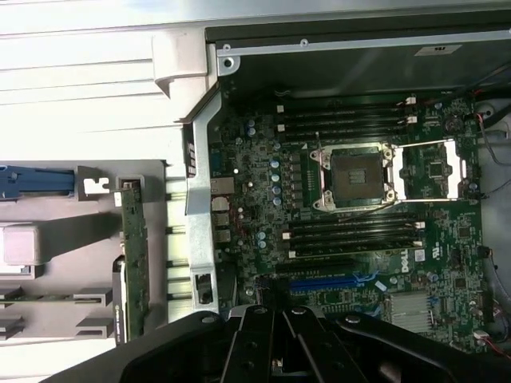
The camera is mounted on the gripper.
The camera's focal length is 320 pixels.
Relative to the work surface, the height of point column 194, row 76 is 164 mm.
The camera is 367 mm above the work surface.
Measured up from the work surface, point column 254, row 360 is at 291 mm.
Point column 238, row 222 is 19 mm above the work surface.
